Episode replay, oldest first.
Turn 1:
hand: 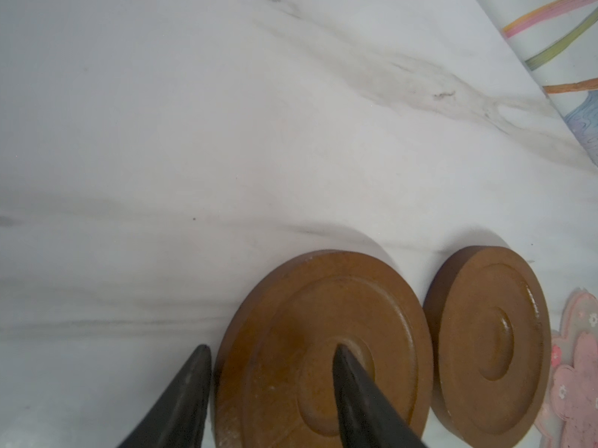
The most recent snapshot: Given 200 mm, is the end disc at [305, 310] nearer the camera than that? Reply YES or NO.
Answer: YES.
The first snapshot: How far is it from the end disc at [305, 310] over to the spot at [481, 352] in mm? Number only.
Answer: 123
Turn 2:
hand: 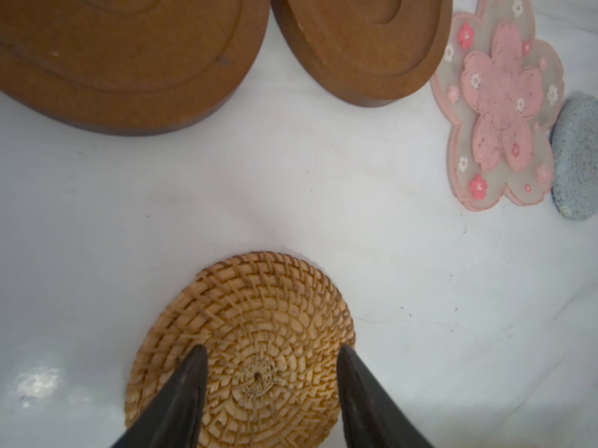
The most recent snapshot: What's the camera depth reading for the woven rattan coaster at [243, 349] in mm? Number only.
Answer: 111
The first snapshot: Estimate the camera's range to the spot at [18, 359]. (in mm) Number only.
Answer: 70
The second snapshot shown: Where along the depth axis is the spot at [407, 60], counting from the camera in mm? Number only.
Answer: 137
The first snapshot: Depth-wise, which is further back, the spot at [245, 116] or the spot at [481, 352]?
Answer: spot at [481, 352]
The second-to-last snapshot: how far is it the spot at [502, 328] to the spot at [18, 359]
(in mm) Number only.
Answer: 236
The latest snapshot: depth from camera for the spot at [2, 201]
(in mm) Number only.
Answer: 70
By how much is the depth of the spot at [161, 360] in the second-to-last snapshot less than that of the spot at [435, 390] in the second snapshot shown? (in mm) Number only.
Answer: 98
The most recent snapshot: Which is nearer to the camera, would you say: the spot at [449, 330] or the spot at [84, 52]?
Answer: spot at [84, 52]
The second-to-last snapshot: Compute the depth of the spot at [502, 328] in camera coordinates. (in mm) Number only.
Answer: 172
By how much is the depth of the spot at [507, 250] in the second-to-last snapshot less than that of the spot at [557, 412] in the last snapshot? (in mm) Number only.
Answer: 115
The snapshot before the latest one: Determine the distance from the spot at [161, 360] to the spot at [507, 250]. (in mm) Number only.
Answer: 198
